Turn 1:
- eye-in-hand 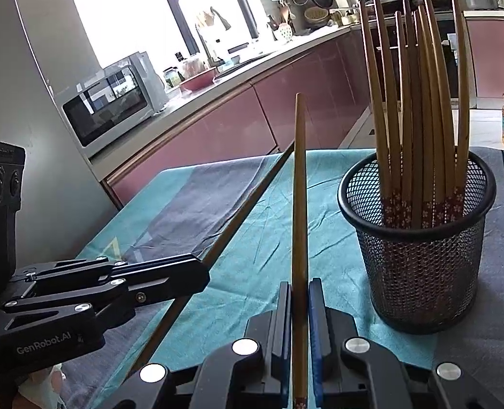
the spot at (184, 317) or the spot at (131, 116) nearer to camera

the spot at (184, 317)

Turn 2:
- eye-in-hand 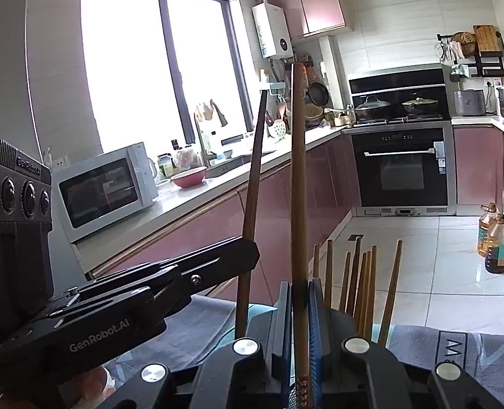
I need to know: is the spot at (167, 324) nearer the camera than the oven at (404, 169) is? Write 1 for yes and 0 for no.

1

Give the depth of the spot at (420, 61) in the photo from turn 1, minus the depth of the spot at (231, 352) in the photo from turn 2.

7.9 cm

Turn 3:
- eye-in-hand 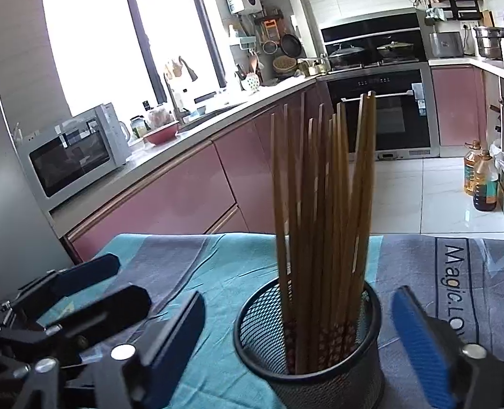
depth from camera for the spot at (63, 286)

18.2 cm

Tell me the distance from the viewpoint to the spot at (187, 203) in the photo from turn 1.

47.0 cm

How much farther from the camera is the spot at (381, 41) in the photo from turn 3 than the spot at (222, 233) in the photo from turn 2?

82.3 cm

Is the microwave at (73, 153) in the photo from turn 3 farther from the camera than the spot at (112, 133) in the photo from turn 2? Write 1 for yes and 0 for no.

0

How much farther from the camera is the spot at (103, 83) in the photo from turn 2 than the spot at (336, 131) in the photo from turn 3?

122.1 cm

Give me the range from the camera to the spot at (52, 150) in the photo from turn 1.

54.9 cm

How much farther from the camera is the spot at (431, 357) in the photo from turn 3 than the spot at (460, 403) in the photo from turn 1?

2.4 cm

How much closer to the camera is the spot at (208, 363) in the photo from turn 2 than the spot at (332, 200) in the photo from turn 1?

25.0 cm

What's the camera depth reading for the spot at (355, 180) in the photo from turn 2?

239.5 cm

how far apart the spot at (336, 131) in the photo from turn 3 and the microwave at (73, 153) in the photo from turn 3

98.3 cm

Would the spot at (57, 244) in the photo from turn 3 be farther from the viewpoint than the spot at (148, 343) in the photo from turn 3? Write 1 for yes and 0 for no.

1

